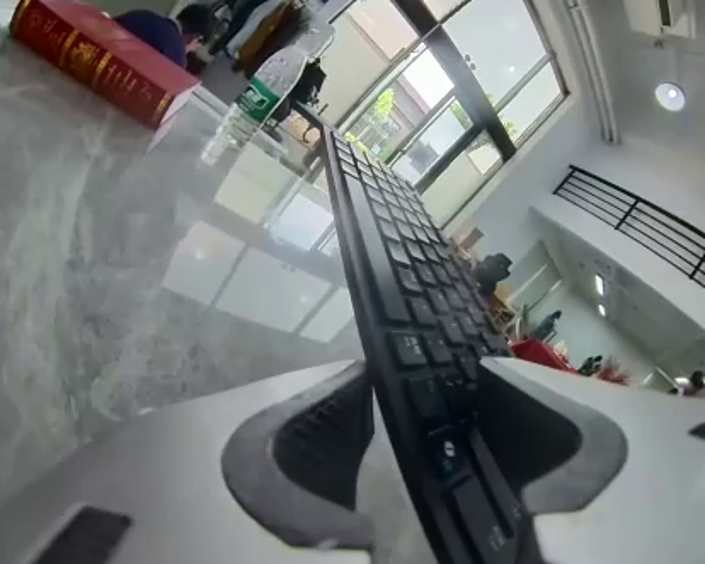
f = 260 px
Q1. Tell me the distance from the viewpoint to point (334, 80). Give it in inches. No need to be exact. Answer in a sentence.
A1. Measured from the camera, point (334, 80) is 102 in away.

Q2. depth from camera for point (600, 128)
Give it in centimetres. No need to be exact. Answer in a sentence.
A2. From the viewpoint of this photo, point (600, 128) is 306 cm away.

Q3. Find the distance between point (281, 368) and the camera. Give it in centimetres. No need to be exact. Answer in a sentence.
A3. Measured from the camera, point (281, 368) is 17 cm away.

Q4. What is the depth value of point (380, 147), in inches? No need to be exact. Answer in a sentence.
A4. The range from the camera to point (380, 147) is 127 in.

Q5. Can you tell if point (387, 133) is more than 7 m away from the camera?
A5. no

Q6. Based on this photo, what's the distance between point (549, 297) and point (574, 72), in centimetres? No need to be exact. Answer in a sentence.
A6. Measured in 3D, the distance from point (549, 297) to point (574, 72) is 572 cm.

